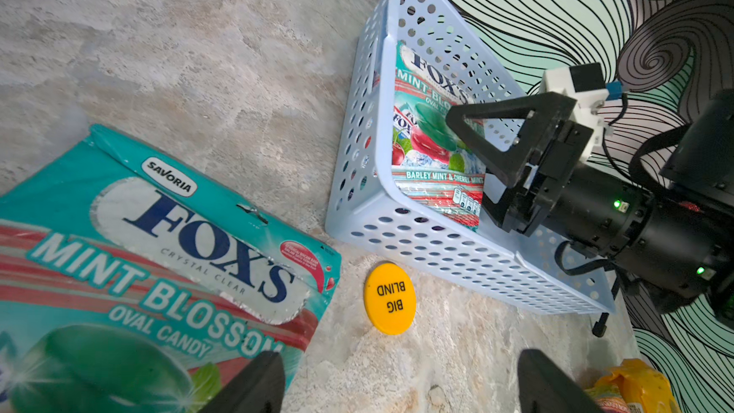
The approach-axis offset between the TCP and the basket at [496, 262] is 113mm.
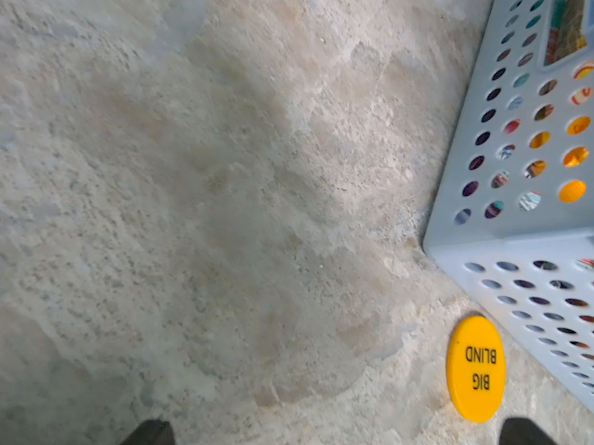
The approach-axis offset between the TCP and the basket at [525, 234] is 62mm.
